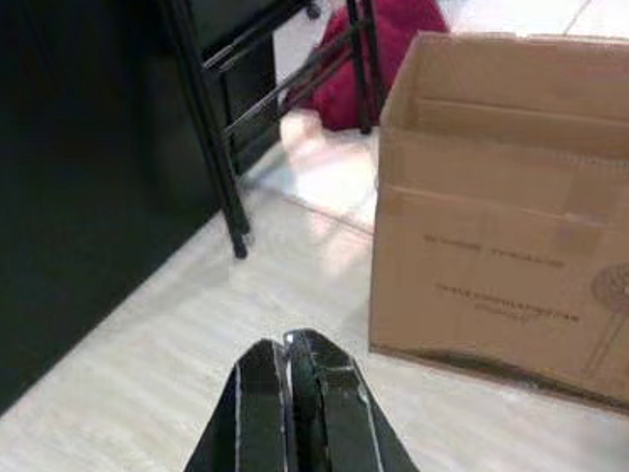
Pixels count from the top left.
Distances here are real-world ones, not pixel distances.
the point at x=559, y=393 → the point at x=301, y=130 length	703 millimeters
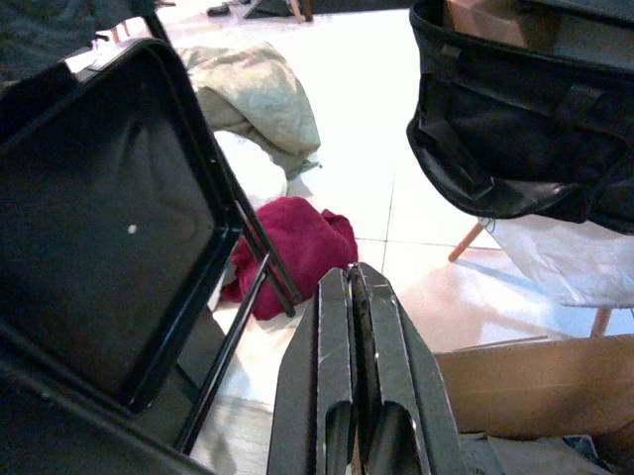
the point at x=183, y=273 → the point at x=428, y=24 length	533 millimeters
